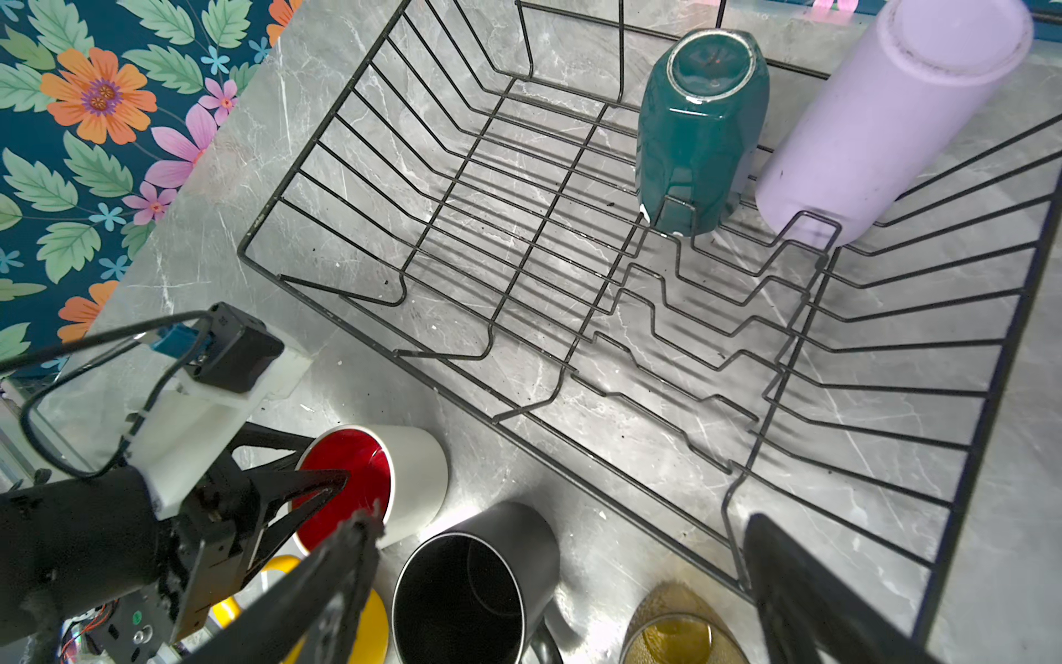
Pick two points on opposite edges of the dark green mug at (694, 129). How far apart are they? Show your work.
Physical size ≈ 7.2 cm
Endpoints: (639, 118), (756, 142)
Size in pixels = sqrt((756 - 639)^2 + (142 - 118)^2) = 119 px
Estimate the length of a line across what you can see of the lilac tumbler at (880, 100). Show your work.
Physical size ≈ 6.7 cm
Endpoints: (841, 65), (938, 152)
Size in pixels = sqrt((938 - 841)^2 + (152 - 65)^2) = 130 px
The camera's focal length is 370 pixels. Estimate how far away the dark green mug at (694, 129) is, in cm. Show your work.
Distance from the camera = focal length * physical size / size in pixels = 370 * 7.2 / 119 = 22.4 cm
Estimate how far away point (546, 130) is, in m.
0.391
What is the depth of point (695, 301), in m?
0.315
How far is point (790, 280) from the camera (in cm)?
30.2
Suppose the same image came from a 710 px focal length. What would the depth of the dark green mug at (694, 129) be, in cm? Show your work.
Distance from the camera = focal length * physical size / size in pixels = 710 * 7.2 / 119 = 43.0 cm
